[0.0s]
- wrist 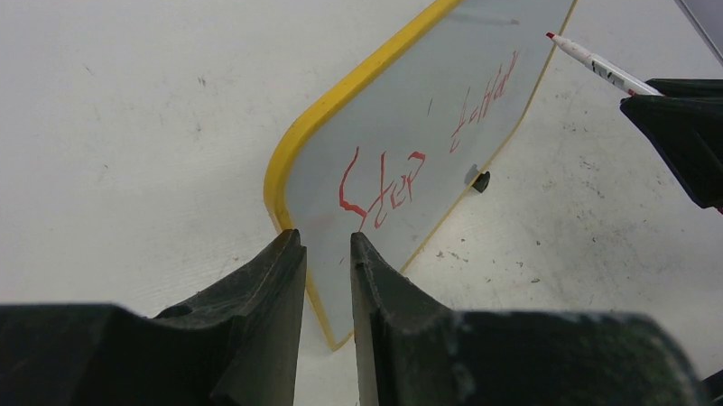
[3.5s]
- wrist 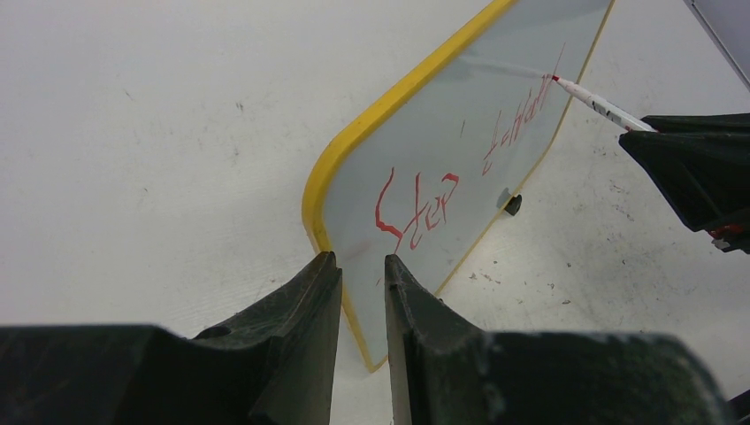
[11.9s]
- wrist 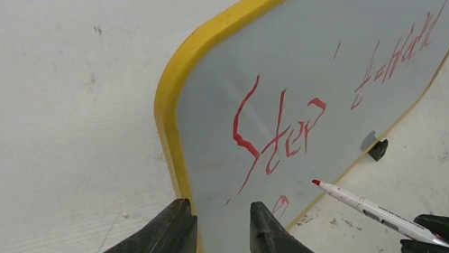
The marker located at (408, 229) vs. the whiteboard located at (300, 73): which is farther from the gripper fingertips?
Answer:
marker
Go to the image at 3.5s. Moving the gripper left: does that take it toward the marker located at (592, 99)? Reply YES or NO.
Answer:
NO
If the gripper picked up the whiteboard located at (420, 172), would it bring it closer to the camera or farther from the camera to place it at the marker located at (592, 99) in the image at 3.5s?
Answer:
farther
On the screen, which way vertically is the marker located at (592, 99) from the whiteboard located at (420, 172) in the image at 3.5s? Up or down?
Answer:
up
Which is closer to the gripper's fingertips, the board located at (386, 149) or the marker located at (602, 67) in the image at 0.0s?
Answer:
board
